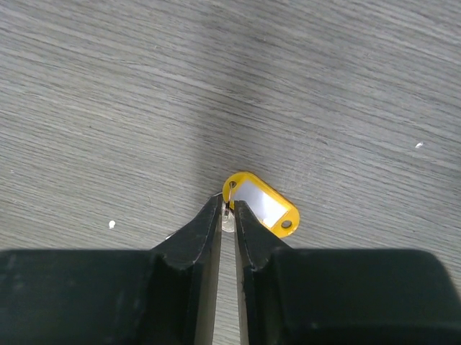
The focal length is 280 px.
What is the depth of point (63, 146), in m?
0.150
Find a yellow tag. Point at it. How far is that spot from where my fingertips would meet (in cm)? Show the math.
Where the fingertips would meet: at (226, 206), depth ≈ 14.9 cm
Yellow tag: at (274, 211), depth ≈ 15.3 cm
Forward = object depth - fingertip depth = 15.3 - 14.9 = 0.4 cm
Right of the fingertips ≈ 2.6 cm
Down from the fingertips ≈ 0.3 cm
Total distance = √(forward² + right² + down²) = √(0.4² + 2.6² + 0.3²) = 2.6 cm
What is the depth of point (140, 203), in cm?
15.9
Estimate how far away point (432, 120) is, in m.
0.138
